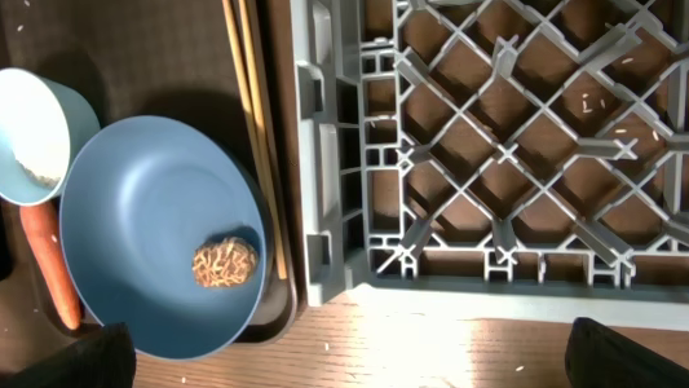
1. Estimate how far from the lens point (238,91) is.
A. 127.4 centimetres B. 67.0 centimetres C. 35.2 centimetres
C.
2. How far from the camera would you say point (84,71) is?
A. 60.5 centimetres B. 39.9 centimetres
B.
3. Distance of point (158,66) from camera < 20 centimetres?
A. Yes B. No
B.
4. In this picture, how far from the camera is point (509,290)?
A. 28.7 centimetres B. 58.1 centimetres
A.
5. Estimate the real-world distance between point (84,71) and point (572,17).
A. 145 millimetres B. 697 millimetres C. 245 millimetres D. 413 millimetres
D.
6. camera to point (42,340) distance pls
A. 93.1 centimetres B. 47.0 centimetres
B.
